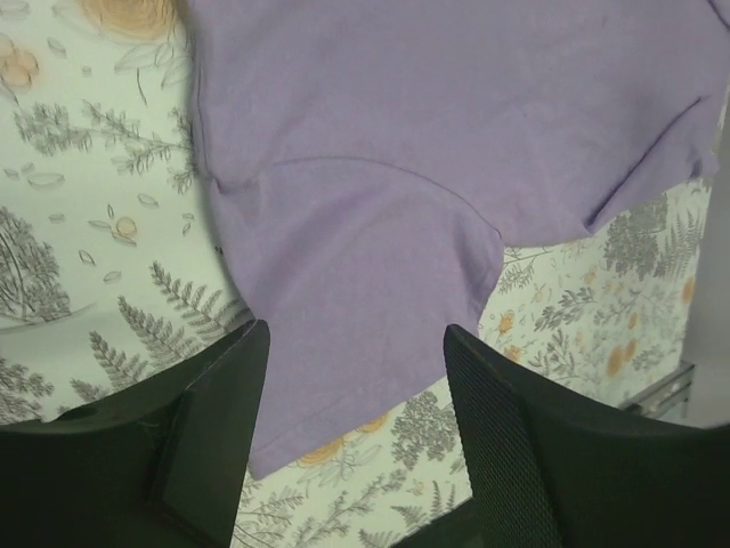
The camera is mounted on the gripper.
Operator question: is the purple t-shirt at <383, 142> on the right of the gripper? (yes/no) yes
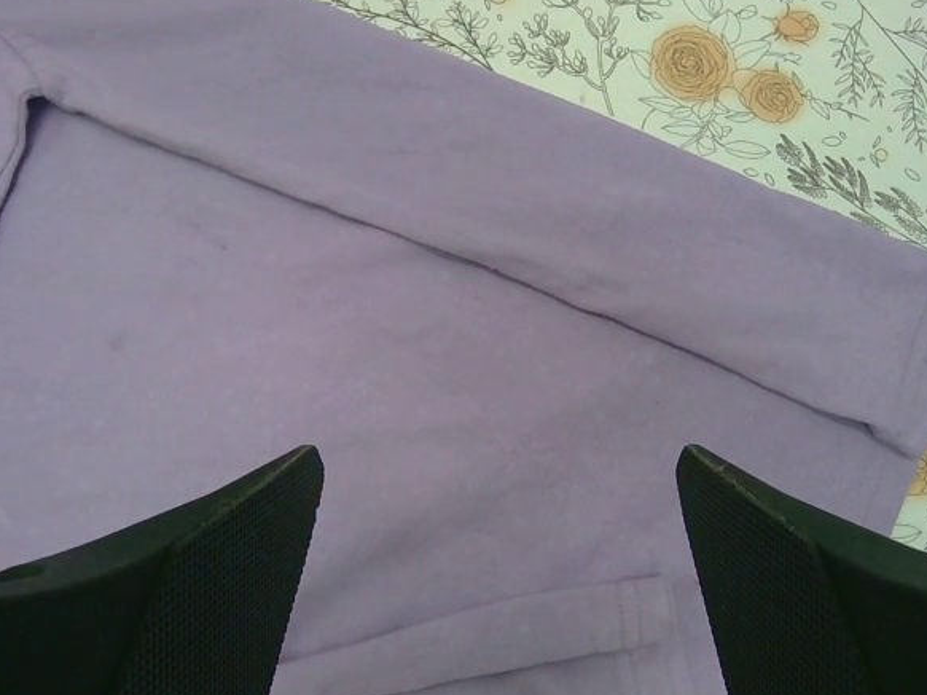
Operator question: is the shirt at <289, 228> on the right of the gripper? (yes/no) no
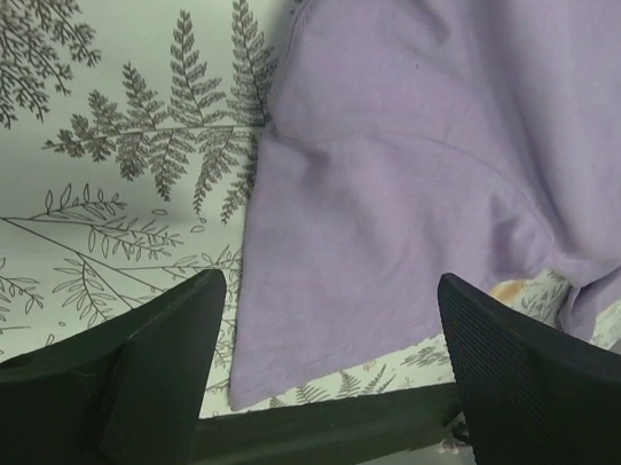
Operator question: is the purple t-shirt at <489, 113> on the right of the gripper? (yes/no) yes
